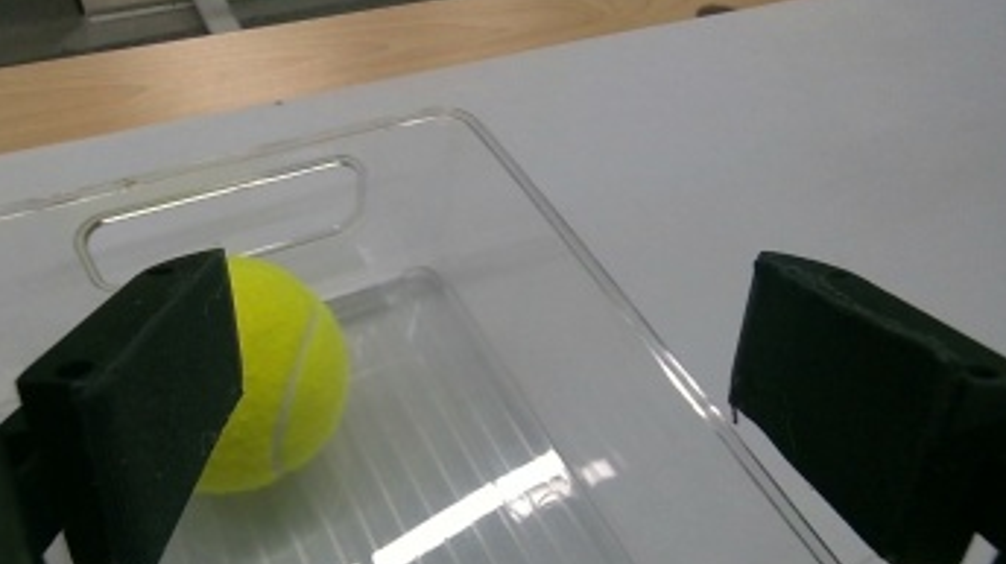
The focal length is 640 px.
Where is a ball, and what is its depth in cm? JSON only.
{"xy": [282, 375], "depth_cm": 16.0}
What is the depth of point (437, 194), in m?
0.286
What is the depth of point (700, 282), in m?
0.276
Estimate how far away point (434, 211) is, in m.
0.279
